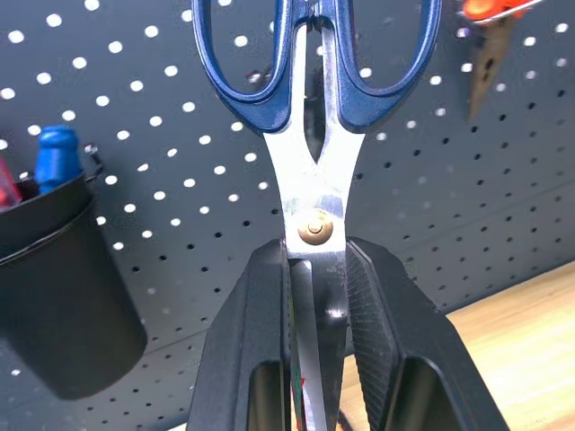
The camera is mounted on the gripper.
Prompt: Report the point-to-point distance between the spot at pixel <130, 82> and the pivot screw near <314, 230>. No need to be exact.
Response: 186 mm

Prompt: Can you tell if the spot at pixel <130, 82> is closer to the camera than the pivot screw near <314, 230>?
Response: no

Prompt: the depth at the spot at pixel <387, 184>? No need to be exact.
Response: 278 mm

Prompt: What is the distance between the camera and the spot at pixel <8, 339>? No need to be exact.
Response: 198 mm

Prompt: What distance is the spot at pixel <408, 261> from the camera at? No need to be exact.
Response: 320 mm

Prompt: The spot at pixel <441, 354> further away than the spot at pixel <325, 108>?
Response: no

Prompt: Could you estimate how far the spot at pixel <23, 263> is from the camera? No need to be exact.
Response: 170 mm

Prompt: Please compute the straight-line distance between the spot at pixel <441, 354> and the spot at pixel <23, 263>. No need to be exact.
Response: 190 mm

